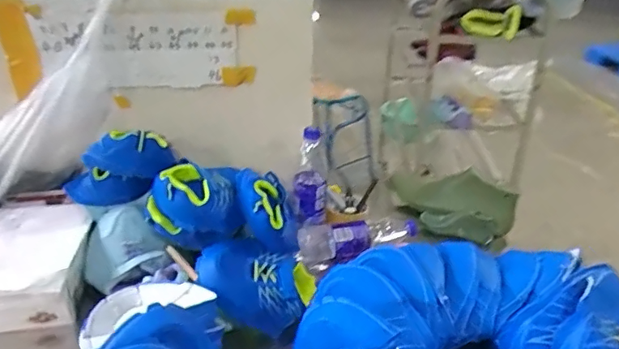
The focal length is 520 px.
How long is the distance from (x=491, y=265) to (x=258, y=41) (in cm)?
54.2

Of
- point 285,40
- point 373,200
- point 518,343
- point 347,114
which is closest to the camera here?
point 518,343

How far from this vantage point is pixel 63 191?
0.969m

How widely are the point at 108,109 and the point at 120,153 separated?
0.513 ft

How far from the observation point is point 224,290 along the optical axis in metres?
0.821

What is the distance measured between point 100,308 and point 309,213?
41.1 centimetres

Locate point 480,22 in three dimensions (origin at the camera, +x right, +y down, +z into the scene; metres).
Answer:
(0.435, -0.387, 1.321)

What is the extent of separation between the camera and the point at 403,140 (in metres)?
2.190

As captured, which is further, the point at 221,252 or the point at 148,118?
the point at 148,118

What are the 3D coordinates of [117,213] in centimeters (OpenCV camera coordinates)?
(-35.0, 7.0, 94.2)

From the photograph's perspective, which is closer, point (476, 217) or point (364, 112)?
point (476, 217)

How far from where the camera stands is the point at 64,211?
943 mm

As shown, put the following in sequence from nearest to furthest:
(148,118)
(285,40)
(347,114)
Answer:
1. (285,40)
2. (148,118)
3. (347,114)

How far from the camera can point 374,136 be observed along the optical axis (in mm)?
2776

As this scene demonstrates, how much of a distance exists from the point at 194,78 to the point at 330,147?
1728 millimetres

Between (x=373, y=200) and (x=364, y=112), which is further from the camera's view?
(x=364, y=112)

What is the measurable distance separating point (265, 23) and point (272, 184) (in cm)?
27.9

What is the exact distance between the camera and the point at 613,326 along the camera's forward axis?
25.41 inches

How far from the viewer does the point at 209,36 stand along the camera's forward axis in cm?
92.2

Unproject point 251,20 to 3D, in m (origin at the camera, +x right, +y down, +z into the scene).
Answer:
(-0.100, -0.264, 0.892)

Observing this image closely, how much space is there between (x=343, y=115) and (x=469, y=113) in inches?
46.49

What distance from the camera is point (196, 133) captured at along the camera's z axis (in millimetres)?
1053

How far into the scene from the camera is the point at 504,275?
2.608ft
